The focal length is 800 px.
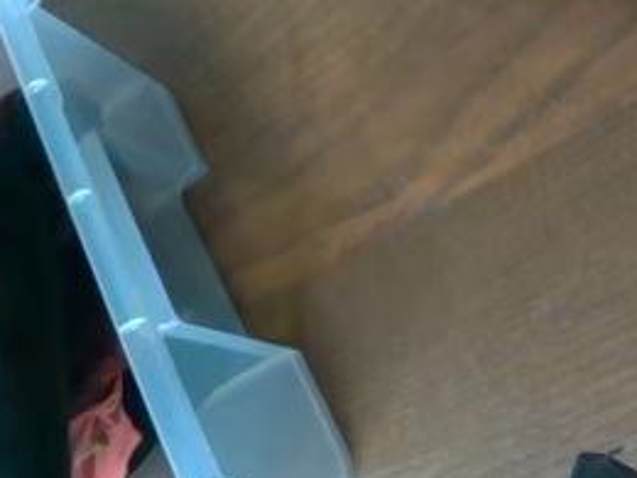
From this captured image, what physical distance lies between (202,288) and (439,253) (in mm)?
109

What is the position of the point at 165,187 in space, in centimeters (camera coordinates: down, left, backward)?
(-2.5, 7.6, -38.7)

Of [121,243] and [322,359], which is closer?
[121,243]

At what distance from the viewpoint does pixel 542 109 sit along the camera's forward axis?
0.336 metres

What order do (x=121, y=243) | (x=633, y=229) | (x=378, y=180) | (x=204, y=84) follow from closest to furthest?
(x=121, y=243)
(x=633, y=229)
(x=378, y=180)
(x=204, y=84)

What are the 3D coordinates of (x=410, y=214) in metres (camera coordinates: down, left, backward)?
(-0.011, -0.037, -0.355)

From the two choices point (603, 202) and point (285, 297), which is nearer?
point (603, 202)

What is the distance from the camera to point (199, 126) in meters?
0.409

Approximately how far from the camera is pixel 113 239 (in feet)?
0.842

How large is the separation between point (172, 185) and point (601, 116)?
192 mm

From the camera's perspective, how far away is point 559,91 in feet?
1.096

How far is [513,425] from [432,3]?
7.08 inches

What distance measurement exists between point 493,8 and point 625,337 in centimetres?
14.1

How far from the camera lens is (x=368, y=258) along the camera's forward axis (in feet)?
1.187

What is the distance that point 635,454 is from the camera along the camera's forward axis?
0.310m

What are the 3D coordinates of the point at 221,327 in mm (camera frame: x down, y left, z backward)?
(41, 46, -370)

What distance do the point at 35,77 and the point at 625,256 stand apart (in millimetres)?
228

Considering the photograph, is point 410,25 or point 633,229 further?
point 410,25

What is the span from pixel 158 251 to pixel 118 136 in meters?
0.058

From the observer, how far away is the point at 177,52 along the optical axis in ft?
1.382

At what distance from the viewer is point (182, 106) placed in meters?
0.415

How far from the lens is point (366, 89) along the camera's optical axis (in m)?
0.370

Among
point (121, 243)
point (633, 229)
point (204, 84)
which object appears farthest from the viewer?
point (204, 84)
